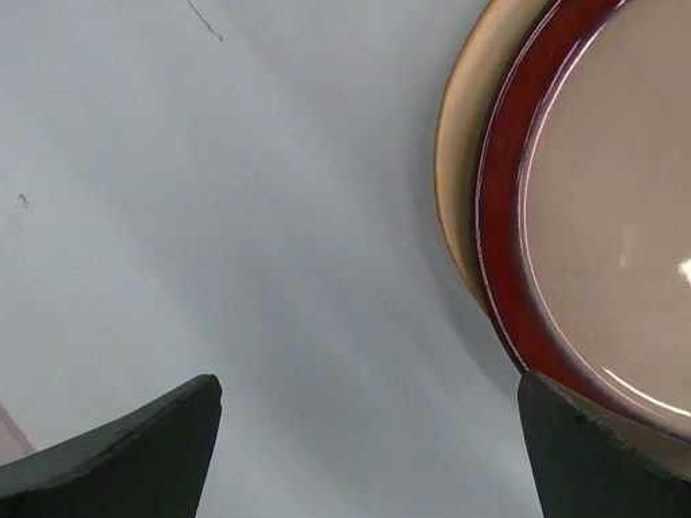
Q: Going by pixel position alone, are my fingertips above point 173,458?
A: yes
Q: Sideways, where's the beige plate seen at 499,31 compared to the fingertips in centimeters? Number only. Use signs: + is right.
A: 5
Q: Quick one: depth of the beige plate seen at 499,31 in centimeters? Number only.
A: 19
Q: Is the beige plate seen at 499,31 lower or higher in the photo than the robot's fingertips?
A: higher
